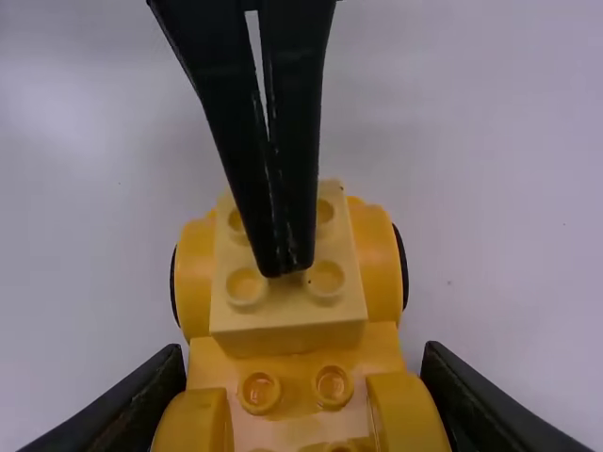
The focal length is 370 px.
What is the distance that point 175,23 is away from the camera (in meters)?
0.05

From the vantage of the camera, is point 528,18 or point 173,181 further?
point 528,18

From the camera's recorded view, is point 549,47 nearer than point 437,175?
No

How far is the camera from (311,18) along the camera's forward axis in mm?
56

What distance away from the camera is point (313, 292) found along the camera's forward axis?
0.253 feet

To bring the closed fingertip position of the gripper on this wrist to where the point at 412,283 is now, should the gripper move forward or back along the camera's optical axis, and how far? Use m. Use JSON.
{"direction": "forward", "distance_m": 0.025}

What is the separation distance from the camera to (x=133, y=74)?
19.6cm

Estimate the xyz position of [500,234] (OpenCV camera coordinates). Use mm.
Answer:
(70, 1, 129)

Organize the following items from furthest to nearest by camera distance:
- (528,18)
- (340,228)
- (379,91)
(528,18) → (379,91) → (340,228)

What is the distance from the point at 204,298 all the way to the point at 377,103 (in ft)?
0.42

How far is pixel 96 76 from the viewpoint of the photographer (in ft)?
0.65

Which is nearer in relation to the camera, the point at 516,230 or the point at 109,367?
the point at 109,367

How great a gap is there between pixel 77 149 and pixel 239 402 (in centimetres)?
14.3

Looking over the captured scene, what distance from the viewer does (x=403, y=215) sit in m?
0.14

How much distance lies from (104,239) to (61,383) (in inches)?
2.00

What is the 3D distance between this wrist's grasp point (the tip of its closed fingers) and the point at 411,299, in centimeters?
4.2

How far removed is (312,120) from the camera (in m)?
0.06

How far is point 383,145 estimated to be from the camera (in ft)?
0.51

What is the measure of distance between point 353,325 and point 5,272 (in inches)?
5.04

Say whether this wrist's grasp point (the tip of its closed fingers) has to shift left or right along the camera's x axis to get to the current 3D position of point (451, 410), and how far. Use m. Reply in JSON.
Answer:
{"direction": "right", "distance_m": 0.031}

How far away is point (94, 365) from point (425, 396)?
0.310ft

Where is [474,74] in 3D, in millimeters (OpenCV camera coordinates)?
(85, -77, 181)

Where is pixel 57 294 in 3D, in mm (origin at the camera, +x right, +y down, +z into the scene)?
(-83, 22, 124)

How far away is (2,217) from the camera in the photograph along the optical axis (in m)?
0.14

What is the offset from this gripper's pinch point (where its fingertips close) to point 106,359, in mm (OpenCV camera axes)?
(-60, 4, 16)

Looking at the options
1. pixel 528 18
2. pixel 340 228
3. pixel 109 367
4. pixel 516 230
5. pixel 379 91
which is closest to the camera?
pixel 340 228

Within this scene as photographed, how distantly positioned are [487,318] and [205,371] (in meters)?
0.08
